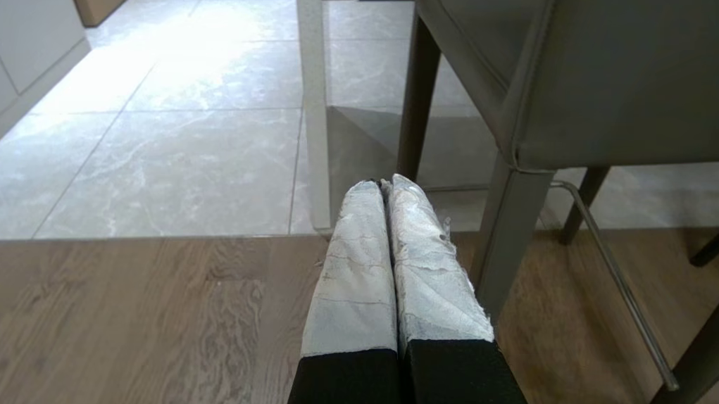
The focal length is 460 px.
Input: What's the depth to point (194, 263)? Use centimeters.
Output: 102.6
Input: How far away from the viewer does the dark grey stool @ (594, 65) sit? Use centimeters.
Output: 33.2
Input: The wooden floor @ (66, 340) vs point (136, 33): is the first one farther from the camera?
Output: No
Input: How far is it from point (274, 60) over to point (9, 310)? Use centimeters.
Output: 133.0
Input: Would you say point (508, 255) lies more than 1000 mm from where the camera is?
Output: No
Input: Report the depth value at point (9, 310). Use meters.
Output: 0.919
